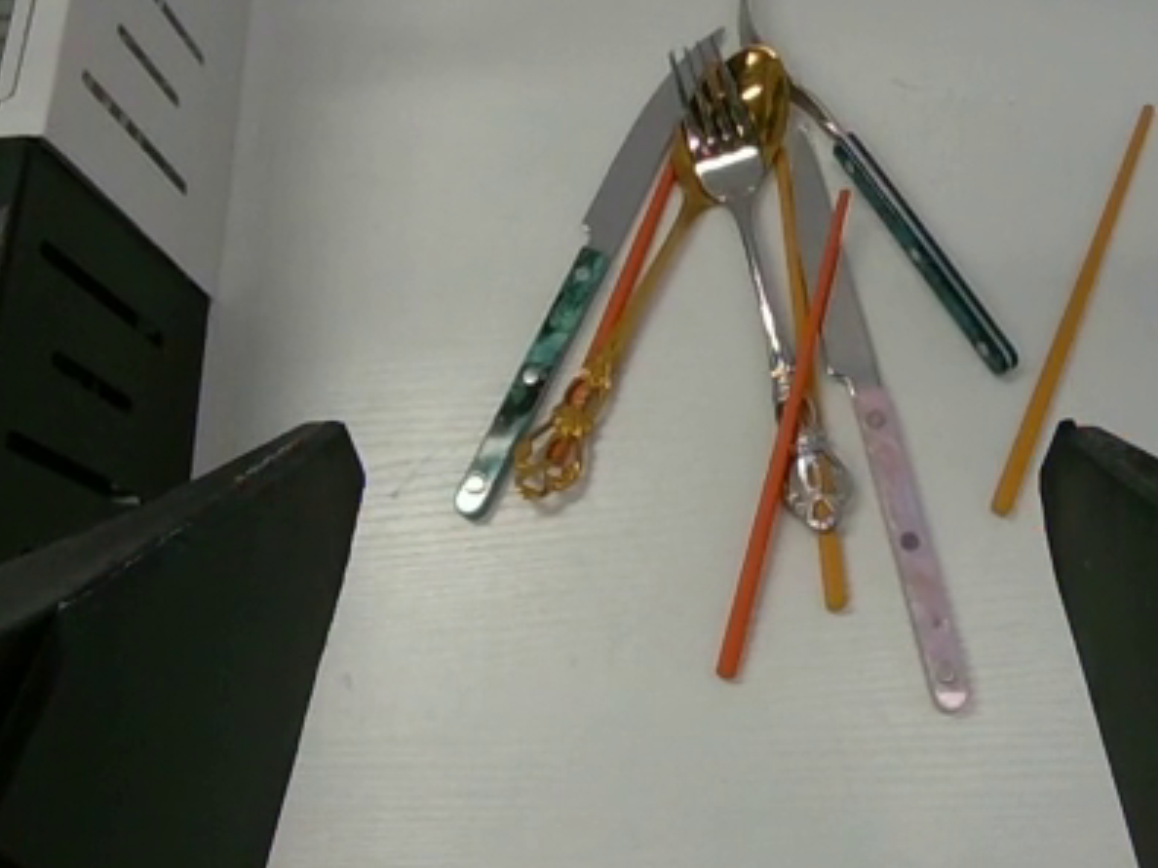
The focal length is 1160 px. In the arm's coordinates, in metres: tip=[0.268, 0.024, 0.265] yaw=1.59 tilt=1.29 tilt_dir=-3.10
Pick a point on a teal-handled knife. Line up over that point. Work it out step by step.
Teal-handled knife: at (627, 182)
Going straight down, the gripper lands at: (743, 677)
Offset right in the image ≈ -0.045 m
Offset up in the image ≈ 0.194 m
Image right, in the arm's axes = (cos(yaw), sin(yaw)) = (cos(1.59), sin(1.59)) = (-0.019, 1.000)
Image up, in the arm's axes = (-sin(yaw), cos(yaw)) = (-1.000, -0.019)
Move = offset right × image right + offset up × image up = -0.045 × (-0.019, 1.000) + 0.194 × (-1.000, -0.019) = (-0.193, -0.049) m
New position = tip + move = (0.268, 0.024) + (-0.193, -0.049) = (0.075, -0.025) m
Length of the move = √((-0.193)² + (-0.049)²) = 0.199 m
Lined up to begin with (within 0.02 m)? 0.199 ≥ 0.02, so no
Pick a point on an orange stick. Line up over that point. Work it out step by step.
Orange stick: at (829, 261)
Going straight down, the gripper lands at: (743, 677)
Offset right in the image ≈ 0.035 m
Offset up in the image ≈ 0.153 m
Image right, in the arm's axes = (cos(yaw), sin(yaw)) = (cos(1.59), sin(1.59)) = (-0.019, 1.000)
Image up, in the arm's axes = (-sin(yaw), cos(yaw)) = (-1.000, -0.019)
Move = offset right × image right + offset up × image up = 0.035 × (-0.019, 1.000) + 0.153 × (-1.000, -0.019) = (-0.154, 0.032) m
New position = tip + move = (0.268, 0.024) + (-0.154, 0.032) = (0.114, 0.056) m
Length of the move = √((-0.154)² + 0.032²) = 0.157 m
Lined up to begin with (within 0.02 m)? 0.157 ≥ 0.02, so no
